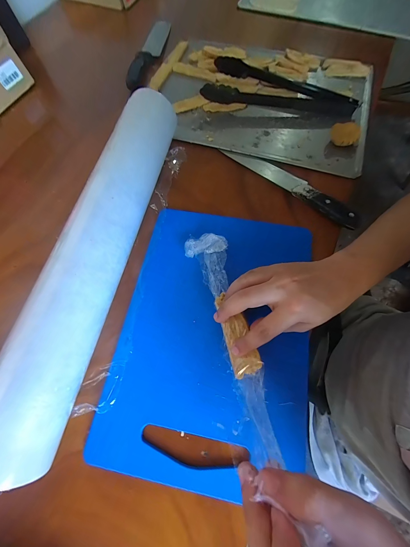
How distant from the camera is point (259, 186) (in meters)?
0.374

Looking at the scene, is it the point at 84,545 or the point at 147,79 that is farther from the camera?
the point at 147,79

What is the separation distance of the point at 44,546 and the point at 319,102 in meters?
0.740

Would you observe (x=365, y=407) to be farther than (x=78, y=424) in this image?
Yes

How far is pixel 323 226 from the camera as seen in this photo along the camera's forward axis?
1.132ft

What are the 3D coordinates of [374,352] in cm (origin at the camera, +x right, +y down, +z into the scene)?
(25.0, 11.6, 32.6)

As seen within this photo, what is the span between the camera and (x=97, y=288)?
25.1cm

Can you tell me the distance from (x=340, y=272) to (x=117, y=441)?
12.23 inches

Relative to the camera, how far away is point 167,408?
0.845 feet

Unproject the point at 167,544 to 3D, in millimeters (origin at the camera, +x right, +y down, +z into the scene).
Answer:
(-37, 266, 217)

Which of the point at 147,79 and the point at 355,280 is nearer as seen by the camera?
the point at 355,280

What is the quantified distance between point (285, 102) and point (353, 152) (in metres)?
0.162

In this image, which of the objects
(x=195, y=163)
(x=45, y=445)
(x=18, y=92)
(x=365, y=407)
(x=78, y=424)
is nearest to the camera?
(x=45, y=445)

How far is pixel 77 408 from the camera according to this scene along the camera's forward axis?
0.254 meters

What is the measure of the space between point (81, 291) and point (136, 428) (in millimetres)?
166

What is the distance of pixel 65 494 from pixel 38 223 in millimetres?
355

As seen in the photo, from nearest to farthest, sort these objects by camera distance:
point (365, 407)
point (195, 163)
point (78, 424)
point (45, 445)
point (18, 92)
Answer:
1. point (45, 445)
2. point (78, 424)
3. point (365, 407)
4. point (195, 163)
5. point (18, 92)

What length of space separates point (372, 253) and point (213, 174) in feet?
0.895

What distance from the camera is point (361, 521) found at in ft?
0.399

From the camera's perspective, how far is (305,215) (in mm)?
350

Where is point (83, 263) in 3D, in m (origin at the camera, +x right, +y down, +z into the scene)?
(-0.134, -0.011, 0.244)

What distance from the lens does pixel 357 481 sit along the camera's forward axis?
0.357m

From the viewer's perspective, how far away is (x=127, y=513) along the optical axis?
228 mm
